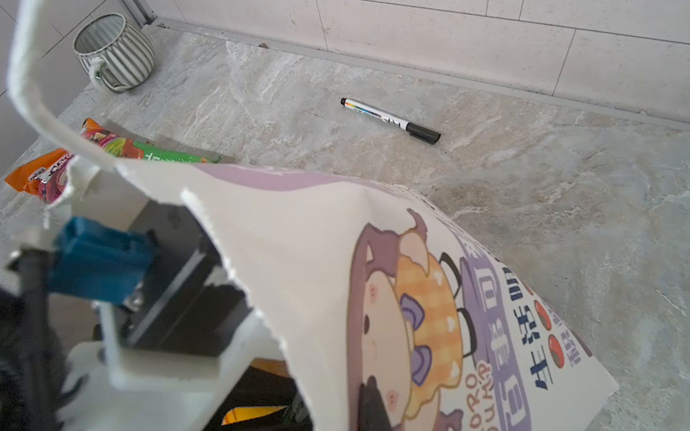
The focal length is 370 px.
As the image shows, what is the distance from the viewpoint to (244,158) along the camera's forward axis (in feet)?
1.61

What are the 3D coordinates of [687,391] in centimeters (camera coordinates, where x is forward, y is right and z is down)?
(29.3, 27.2, 12.9)

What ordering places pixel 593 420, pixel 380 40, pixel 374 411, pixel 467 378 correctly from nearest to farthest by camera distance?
pixel 374 411
pixel 467 378
pixel 593 420
pixel 380 40

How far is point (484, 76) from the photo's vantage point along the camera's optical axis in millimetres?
490

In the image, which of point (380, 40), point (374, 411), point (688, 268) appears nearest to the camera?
point (374, 411)

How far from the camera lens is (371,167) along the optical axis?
1.460 ft

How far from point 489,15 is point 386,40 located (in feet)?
0.48

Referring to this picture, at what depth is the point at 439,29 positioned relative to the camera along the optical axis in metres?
0.47

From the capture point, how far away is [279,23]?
1.927 feet

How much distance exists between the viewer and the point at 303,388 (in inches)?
2.78

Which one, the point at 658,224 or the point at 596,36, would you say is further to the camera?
the point at 596,36

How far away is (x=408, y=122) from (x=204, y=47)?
1.279 ft

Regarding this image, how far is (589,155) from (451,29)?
217 mm

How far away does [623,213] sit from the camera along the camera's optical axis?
1.191 ft

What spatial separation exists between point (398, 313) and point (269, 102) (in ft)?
1.55

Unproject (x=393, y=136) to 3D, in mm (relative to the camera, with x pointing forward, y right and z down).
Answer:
(459, 61, -91)

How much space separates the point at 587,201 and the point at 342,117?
29.9 cm

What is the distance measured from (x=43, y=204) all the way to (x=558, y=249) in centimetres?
64.6

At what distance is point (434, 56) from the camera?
50.4cm

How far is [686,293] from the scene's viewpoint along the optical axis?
1.056 ft

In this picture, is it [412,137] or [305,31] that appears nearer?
[412,137]

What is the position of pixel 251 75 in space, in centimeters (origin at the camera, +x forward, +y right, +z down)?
(56.3, -14.2, -19.9)

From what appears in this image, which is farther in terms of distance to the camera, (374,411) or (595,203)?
(595,203)
